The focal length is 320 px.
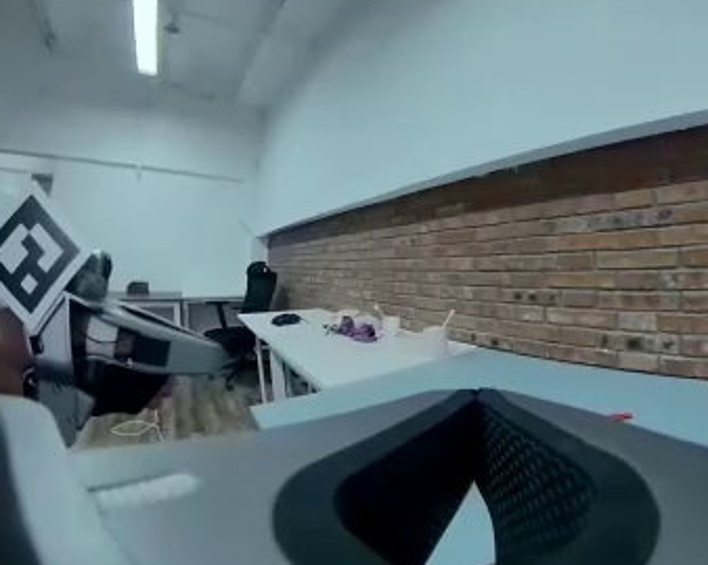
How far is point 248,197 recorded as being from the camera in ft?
12.74

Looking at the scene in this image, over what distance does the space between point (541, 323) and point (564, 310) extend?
0.09m

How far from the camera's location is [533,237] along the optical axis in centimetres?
83.6

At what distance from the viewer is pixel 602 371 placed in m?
0.63

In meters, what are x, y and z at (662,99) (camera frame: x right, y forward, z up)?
(0.592, 0.361, 0.373)

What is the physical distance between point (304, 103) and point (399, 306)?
1915 mm

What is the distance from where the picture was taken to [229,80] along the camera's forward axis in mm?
3289

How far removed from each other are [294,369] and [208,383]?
7.775 feet

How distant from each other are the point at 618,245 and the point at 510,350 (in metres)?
0.50

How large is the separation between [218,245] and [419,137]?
3.22 meters

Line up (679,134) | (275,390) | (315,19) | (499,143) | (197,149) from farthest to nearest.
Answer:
(197,149)
(315,19)
(275,390)
(499,143)
(679,134)

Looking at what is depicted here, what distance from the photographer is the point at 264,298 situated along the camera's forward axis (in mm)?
3155

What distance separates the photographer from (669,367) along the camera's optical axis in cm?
48.6

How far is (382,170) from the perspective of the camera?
137.9 cm

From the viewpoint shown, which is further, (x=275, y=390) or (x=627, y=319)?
(x=275, y=390)

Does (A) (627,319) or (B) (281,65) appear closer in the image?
(A) (627,319)

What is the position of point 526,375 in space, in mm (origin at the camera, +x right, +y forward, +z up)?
(428, 730, -258)

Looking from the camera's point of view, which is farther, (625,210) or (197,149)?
(197,149)

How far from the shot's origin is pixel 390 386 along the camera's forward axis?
80.0cm

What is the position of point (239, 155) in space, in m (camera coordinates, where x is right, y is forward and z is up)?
(-1.440, 3.807, 1.458)

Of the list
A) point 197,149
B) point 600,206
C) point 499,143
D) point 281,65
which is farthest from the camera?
point 197,149

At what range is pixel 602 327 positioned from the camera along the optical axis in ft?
2.13

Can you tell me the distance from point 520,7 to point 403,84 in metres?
0.63
